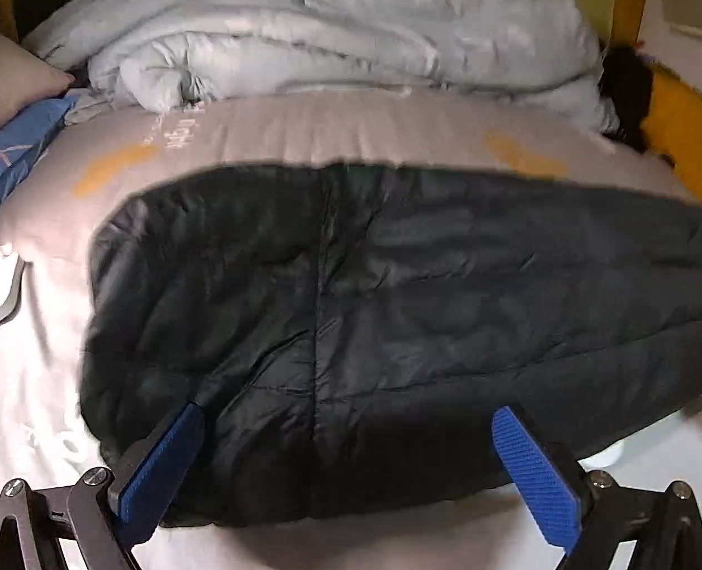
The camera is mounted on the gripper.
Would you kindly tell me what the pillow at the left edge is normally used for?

Resting one's head.

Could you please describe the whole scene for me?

A dark, quilted fabric item is spread out across a bed with a pale pinkish cover. A bunched-up pale bedcover lies at the far side, with a pillow and some blue fabric at the left. Two gripper fingers with blue pads reach in from the bottom corners.

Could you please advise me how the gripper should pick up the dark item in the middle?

Gently pinch an edge and lift slowly.

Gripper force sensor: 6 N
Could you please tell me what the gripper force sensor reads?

6 N

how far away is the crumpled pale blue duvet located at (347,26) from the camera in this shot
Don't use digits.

Forty-seven centimetres

